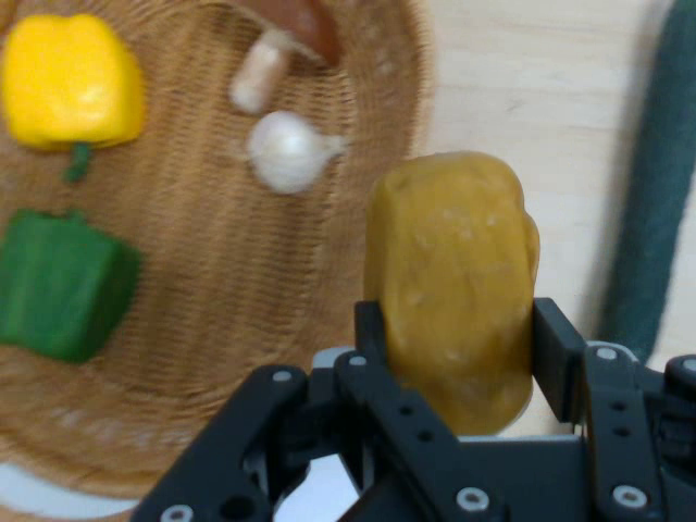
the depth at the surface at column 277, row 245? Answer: 0.409 m
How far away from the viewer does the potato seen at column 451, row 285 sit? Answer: 0.178 m
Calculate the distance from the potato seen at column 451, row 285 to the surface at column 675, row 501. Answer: 0.088 m
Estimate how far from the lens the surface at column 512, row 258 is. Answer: 0.180 m
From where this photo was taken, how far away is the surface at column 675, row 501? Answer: 0.098 m
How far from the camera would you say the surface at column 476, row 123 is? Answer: 0.430 m
